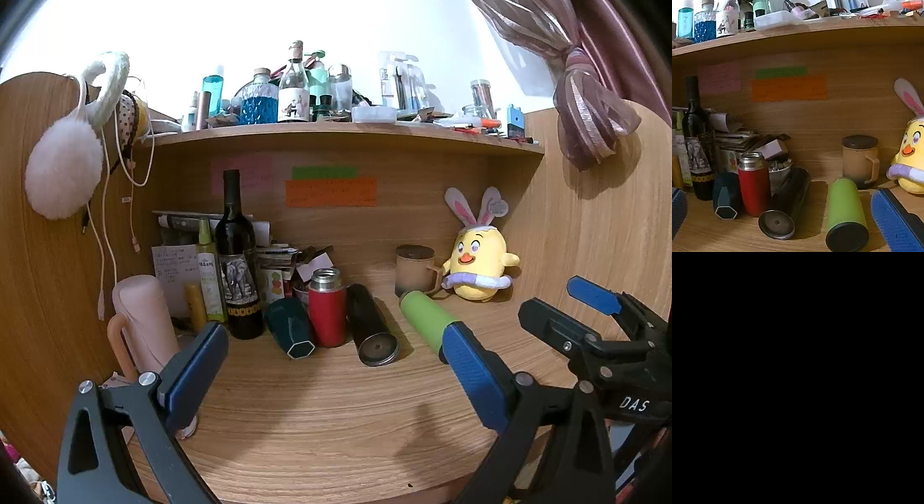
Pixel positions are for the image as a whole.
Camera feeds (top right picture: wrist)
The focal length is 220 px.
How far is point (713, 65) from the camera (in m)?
0.634
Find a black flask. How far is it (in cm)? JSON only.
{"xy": [788, 209], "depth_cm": 35.5}
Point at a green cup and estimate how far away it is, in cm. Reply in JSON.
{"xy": [844, 217], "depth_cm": 29.6}
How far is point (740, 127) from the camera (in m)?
0.628
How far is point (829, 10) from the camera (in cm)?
31.7
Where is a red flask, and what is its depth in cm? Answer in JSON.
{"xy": [754, 184], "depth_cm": 40.8}
